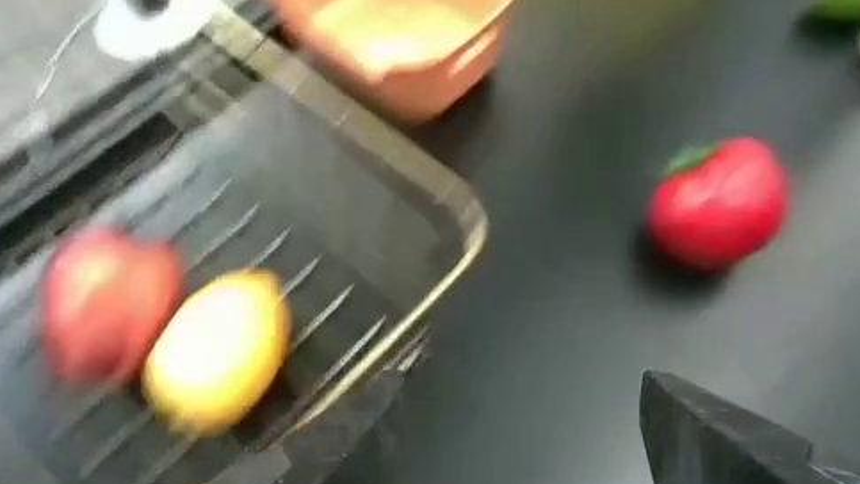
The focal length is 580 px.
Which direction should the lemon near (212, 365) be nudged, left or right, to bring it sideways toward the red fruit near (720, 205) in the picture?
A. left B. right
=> B
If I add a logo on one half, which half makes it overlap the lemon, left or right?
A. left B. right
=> A
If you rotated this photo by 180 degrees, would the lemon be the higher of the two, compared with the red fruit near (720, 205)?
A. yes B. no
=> A
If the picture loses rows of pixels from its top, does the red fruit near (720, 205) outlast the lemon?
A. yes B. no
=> B
